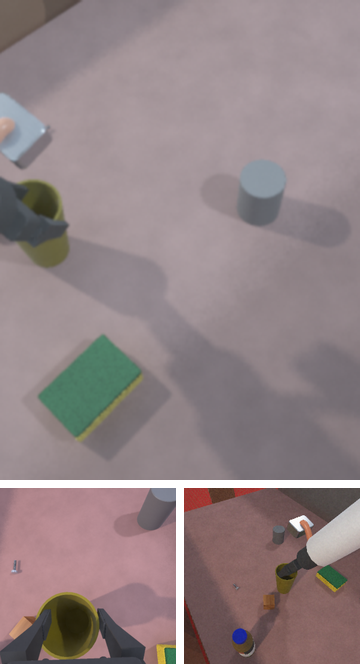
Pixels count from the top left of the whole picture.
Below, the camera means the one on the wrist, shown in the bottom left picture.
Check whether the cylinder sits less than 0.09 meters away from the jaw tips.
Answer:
no
